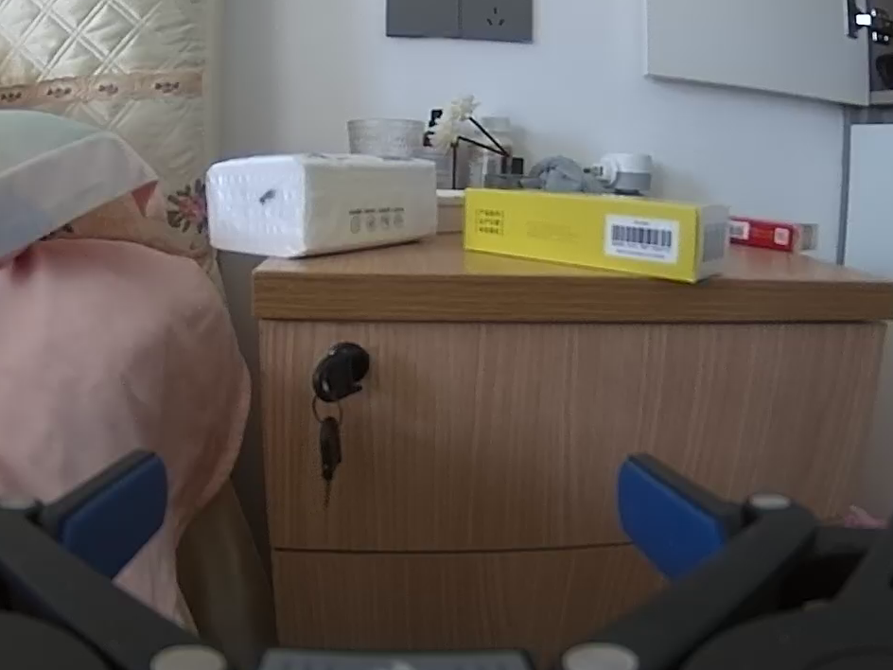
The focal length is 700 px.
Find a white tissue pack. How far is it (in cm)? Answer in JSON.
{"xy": [323, 204], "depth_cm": 39.6}
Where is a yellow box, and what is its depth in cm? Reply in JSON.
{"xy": [586, 233], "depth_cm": 38.3}
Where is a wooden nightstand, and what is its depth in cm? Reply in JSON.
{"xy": [568, 424], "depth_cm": 37.9}
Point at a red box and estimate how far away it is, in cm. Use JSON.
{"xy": [773, 235], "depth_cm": 50.2}
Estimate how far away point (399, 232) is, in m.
0.456
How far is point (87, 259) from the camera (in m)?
0.461
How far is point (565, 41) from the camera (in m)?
0.772
